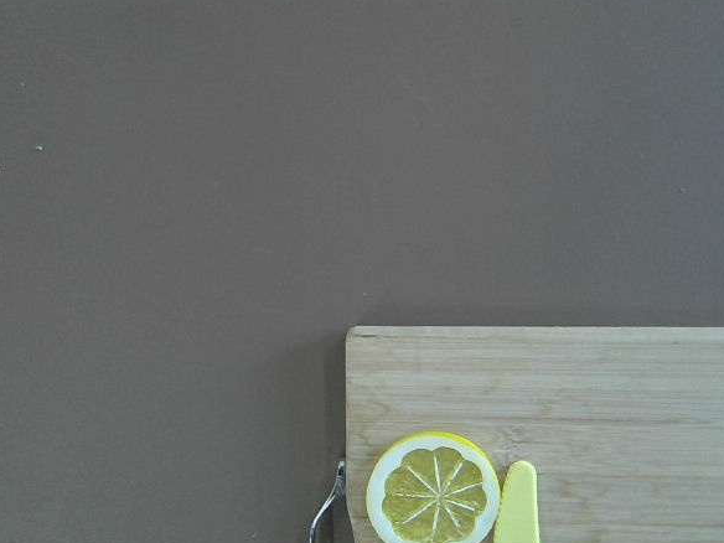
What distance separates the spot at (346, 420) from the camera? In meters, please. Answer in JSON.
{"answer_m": 0.258}
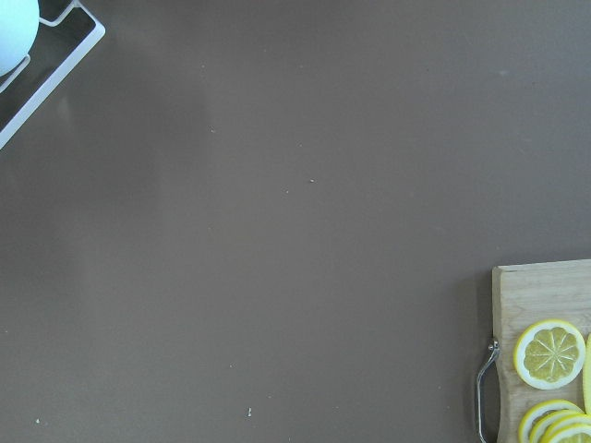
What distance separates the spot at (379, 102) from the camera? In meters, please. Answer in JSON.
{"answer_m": 0.351}
